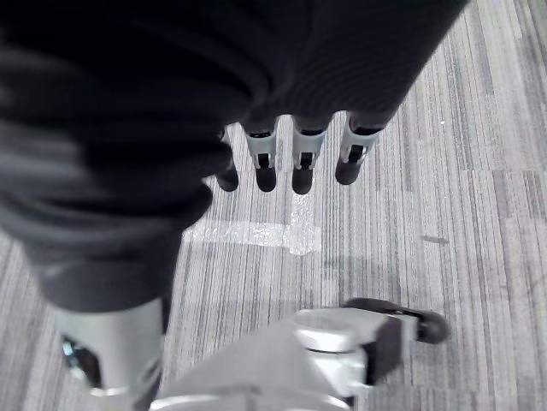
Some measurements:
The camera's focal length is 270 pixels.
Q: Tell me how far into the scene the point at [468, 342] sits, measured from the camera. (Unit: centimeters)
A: 51.4 cm
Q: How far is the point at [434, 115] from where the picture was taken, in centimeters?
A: 61.4 cm
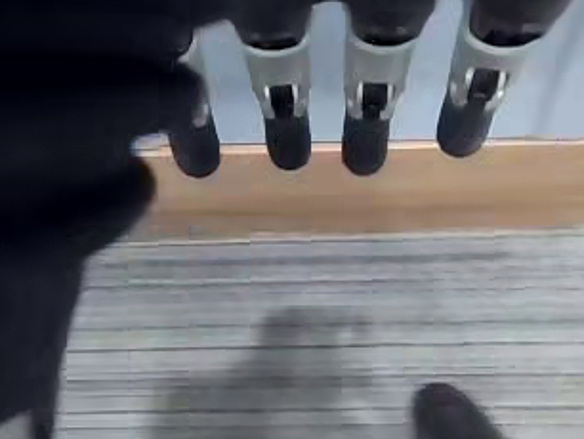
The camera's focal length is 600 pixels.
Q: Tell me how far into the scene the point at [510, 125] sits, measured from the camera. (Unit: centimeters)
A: 40.7 cm
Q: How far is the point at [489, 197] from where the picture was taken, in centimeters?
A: 54.3 cm
